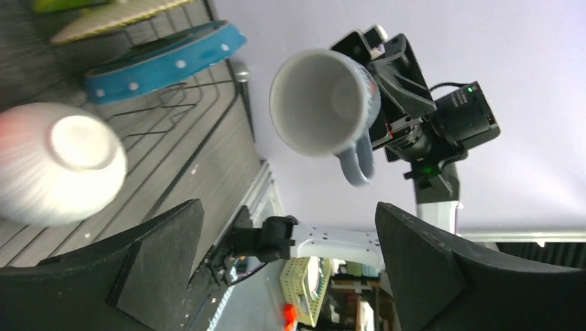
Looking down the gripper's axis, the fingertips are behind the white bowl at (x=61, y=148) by eight centimetres.
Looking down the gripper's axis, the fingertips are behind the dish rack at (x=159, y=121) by twenty-nine centimetres.
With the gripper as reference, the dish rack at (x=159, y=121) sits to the left.
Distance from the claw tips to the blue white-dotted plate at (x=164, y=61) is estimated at twenty-one centimetres.
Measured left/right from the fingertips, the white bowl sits nineteen centimetres to the left.
